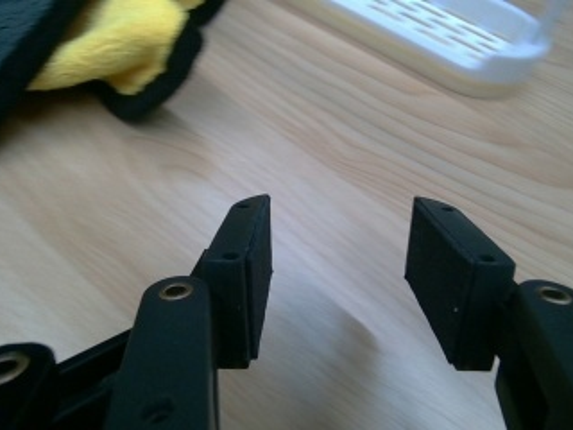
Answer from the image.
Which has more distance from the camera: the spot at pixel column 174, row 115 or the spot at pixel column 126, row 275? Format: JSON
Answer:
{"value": "spot at pixel column 174, row 115"}
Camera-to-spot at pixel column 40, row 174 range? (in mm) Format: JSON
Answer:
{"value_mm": 142}
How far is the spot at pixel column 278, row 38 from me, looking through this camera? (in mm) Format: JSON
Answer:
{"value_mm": 211}
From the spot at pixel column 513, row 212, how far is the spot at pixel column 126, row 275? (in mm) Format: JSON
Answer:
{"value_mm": 148}
